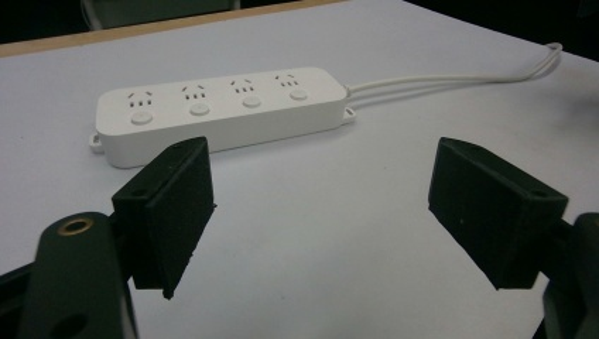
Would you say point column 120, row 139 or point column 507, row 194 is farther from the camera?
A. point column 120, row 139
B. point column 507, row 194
A

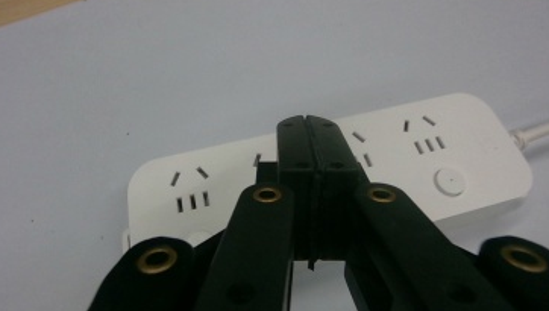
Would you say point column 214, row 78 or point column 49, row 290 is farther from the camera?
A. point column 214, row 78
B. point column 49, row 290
A

